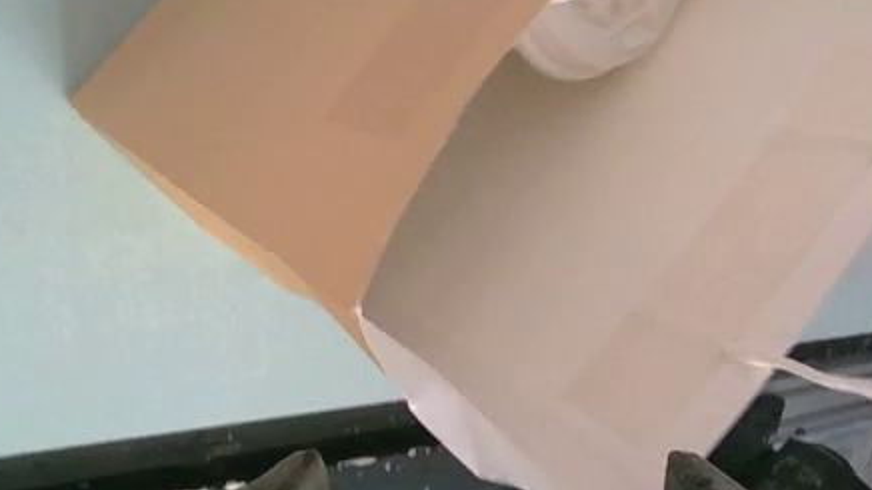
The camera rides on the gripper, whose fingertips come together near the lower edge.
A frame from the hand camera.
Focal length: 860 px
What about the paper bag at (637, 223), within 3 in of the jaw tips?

nope

